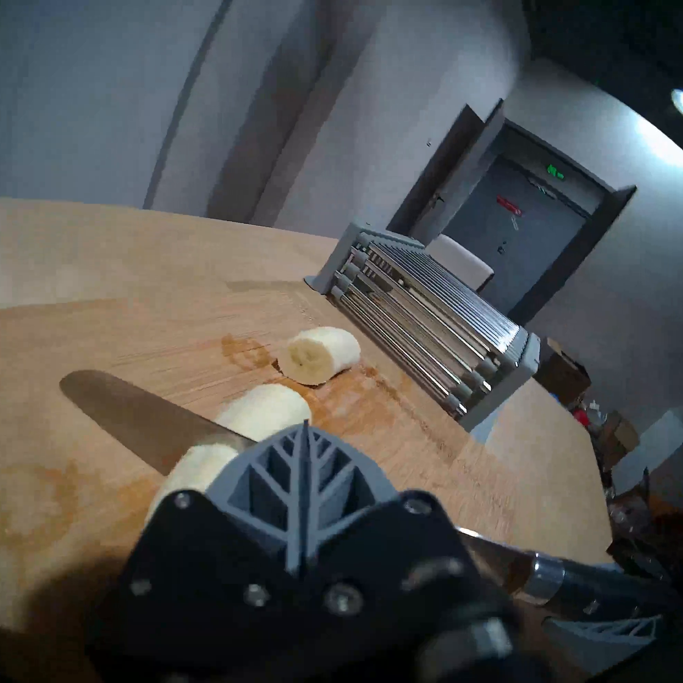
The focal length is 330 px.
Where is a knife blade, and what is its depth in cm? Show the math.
Pixel: (132, 409)
Endpoints: (136, 455), (163, 398)
Size in pixels = √((163 - 136)² + (455 - 398)²) = 63 px
Real size ≈ 2.5 cm
Depth = focal length × real size / size in pixels = 330 × 2.5 / 63 = 13.1 cm
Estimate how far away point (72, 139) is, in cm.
93.9
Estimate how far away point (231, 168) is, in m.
1.674
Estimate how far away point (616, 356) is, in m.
2.881
